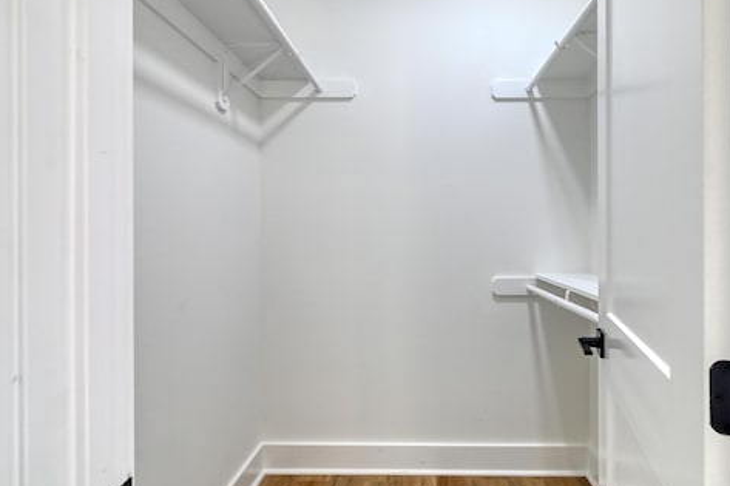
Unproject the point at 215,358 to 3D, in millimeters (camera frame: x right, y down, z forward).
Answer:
(-540, 425, 1680)

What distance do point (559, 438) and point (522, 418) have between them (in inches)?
7.7

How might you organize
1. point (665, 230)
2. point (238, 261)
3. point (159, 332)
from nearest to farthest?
point (665, 230)
point (159, 332)
point (238, 261)

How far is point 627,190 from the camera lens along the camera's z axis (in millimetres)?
821

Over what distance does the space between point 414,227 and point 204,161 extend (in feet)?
3.09

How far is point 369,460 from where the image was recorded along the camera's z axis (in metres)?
2.05

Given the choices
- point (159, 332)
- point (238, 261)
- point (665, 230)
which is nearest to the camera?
point (665, 230)

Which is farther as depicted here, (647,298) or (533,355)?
(533,355)

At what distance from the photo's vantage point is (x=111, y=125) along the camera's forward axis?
554 millimetres

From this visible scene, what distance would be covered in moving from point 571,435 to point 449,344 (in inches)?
27.9

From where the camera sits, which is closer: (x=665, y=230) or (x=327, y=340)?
(x=665, y=230)

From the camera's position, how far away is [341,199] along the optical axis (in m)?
2.07

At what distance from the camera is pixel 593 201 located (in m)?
1.90

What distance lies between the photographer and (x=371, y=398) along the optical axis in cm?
207

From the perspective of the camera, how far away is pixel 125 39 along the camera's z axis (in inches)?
23.1

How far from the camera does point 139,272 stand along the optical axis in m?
1.24

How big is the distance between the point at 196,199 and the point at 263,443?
1.25m

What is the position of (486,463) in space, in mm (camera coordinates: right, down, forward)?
(578, 1029, 1982)

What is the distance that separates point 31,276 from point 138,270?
786 mm

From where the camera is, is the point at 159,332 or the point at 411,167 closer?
the point at 159,332

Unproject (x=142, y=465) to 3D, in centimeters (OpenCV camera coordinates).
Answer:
(-60, 61, 128)

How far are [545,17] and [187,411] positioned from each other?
219 cm

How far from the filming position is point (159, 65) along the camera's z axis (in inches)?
51.8
